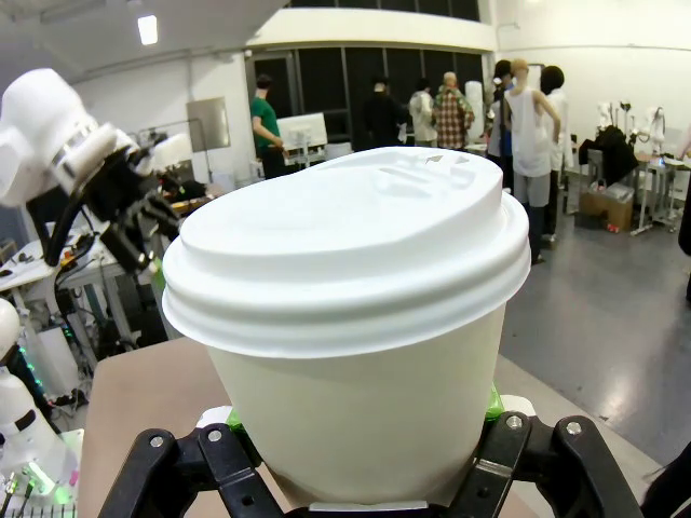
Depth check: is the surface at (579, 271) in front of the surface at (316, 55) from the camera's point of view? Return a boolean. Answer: true
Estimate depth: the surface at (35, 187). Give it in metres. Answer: ~0.38 m
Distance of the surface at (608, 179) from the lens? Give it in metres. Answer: ~3.50 m
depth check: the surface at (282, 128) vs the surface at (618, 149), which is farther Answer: the surface at (282, 128)
